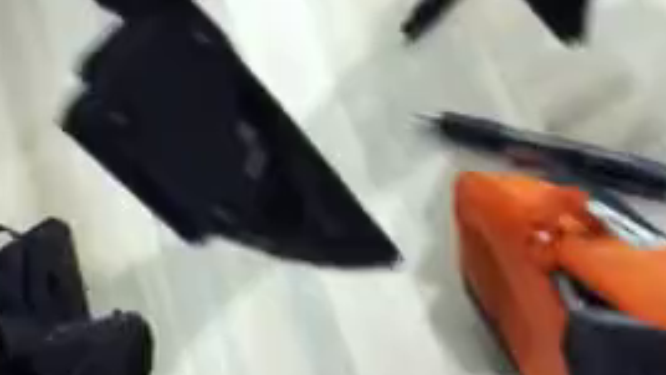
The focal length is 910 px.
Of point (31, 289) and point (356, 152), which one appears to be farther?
point (31, 289)

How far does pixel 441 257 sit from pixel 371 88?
0.110 meters

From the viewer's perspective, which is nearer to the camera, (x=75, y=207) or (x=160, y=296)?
(x=160, y=296)

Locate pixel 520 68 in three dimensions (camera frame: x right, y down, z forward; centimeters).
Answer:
(9.5, -6.0, 46.7)

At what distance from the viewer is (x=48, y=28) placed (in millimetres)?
657

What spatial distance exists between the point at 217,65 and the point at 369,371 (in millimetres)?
243

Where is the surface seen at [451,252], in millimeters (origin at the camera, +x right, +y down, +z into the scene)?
(59, 32, 451)

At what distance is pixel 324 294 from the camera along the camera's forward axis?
1.567 feet

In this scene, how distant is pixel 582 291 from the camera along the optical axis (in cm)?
32.0

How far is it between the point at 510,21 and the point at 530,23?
1.1 centimetres

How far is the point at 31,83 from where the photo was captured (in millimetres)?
647

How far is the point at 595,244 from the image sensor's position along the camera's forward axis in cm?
32.7

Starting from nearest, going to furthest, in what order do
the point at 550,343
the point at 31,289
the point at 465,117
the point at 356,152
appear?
1. the point at 550,343
2. the point at 465,117
3. the point at 356,152
4. the point at 31,289

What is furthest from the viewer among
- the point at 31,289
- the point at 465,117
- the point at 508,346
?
the point at 31,289

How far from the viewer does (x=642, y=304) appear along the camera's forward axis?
1.001ft

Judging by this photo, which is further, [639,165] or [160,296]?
[160,296]

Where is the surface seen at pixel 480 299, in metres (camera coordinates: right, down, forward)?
(0.065, 0.049, 0.395)

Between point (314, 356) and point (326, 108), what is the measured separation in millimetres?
142

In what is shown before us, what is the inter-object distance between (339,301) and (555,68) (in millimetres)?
161

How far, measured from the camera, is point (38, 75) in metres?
0.647

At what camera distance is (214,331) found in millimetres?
503

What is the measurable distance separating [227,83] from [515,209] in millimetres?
139

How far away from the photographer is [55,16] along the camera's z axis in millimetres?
658
